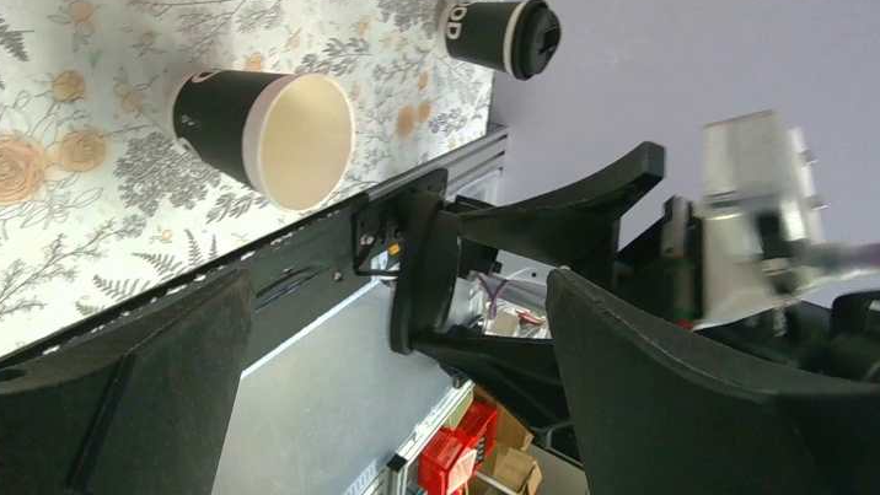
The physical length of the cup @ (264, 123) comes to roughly 12.2 centimetres.
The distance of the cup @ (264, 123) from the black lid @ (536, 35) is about 37.6 centimetres.
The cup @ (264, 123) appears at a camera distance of 29.7 centimetres.
